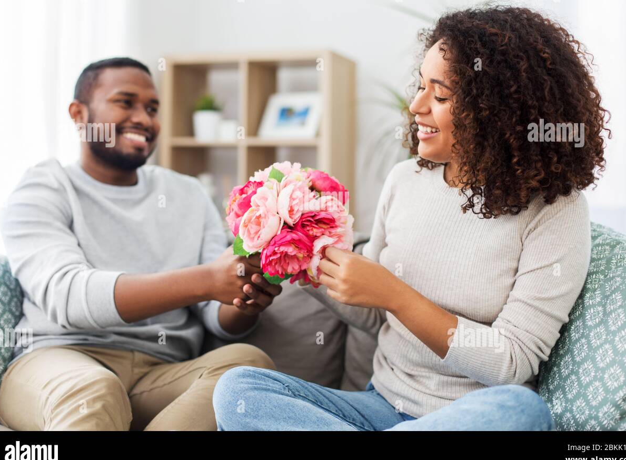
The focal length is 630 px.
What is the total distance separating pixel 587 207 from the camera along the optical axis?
135 cm

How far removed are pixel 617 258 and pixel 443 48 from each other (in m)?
0.60

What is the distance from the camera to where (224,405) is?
1278 mm

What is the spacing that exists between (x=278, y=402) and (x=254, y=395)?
5 centimetres

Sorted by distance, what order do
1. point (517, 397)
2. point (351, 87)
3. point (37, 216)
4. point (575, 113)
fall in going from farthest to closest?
point (351, 87), point (37, 216), point (575, 113), point (517, 397)

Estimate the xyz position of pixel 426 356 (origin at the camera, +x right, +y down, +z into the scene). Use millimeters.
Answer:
(253, 281, 1407)

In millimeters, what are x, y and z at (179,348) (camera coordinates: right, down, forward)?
(-386, 342, 1839)

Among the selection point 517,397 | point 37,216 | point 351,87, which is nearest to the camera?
point 517,397

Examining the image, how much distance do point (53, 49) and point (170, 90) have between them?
32.8 inches

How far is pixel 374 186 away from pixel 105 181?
1.95 m

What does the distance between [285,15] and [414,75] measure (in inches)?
82.4

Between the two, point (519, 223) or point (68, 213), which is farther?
point (68, 213)

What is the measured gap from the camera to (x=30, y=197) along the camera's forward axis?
1.68 meters

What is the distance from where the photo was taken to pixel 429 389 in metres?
1.39

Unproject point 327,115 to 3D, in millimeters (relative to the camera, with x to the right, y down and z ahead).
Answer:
(75, -583, 3199)

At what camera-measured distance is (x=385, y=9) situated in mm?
3465

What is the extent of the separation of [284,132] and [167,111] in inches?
25.4

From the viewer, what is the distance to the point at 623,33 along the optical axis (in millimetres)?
2766

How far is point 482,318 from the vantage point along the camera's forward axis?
1.38 m

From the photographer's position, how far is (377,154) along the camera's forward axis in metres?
3.54

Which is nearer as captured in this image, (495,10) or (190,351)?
(495,10)

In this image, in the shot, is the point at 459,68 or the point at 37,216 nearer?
the point at 459,68

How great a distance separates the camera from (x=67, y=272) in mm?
1577
